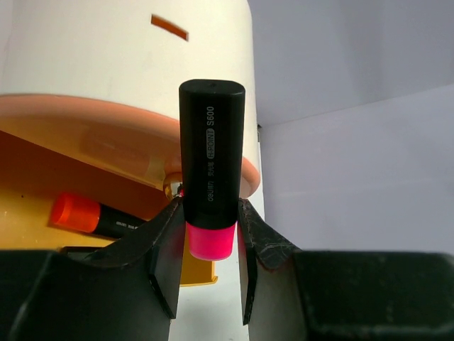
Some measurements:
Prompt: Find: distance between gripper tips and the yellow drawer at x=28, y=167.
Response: ~15.7 centimeters.

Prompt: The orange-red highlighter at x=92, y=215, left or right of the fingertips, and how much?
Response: 10.5 centimeters left.

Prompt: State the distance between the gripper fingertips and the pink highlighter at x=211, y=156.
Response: ~4.2 centimeters.

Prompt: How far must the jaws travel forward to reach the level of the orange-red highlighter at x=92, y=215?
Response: ~3.9 centimeters.

